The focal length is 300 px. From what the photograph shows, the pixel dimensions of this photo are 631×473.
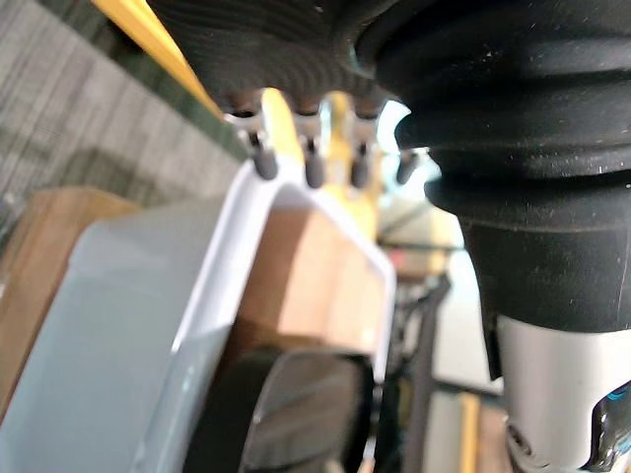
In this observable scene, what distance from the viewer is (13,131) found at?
415 millimetres

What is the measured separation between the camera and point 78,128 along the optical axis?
1.584 ft

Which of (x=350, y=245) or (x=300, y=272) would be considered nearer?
(x=300, y=272)

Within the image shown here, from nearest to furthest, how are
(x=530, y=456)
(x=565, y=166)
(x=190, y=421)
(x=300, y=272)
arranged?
1. (x=565, y=166)
2. (x=530, y=456)
3. (x=190, y=421)
4. (x=300, y=272)

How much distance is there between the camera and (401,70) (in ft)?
0.192

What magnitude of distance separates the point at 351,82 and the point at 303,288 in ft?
0.618

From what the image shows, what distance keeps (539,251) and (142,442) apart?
22.1 centimetres

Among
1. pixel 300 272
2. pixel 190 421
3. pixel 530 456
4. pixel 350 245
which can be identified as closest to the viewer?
pixel 530 456

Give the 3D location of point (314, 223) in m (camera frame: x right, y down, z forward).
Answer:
(-0.011, -0.018, 0.254)

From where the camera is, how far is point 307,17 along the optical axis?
0.062 metres

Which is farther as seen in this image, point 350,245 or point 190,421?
point 350,245

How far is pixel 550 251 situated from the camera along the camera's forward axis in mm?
55

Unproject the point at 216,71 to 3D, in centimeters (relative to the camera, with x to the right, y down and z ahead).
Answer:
(-3.1, -4.8, 8.3)

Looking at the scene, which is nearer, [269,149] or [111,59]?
[269,149]

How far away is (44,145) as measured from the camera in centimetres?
44.8

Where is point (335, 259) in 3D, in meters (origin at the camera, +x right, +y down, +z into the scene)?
(0.010, 0.015, 0.301)

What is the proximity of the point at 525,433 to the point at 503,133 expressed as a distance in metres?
0.061

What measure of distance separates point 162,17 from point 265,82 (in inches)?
1.13

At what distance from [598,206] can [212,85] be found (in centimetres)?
9.7

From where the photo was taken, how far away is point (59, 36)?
0.449 metres

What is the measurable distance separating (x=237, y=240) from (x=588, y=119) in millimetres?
194

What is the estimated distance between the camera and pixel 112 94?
522mm

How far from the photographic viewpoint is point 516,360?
65mm
